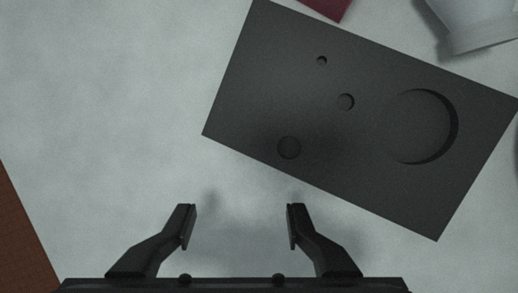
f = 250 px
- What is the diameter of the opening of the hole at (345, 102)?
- 0.5 inches
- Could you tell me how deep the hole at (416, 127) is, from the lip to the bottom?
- 0.3 inches
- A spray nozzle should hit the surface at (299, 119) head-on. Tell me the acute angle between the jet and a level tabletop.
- 90 deg
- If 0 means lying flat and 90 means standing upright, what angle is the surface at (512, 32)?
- 15 deg
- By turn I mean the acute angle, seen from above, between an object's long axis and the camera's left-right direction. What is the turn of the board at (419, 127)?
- 23 deg
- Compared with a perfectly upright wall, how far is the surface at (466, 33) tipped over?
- 33 deg
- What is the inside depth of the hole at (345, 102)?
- 0.4 inches
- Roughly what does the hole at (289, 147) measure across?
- 0.7 inches
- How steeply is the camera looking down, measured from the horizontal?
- 79 deg
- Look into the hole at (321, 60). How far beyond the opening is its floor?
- 0.4 inches
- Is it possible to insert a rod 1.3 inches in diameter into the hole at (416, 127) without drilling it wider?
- yes
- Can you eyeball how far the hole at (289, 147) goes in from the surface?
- 0.3 inches
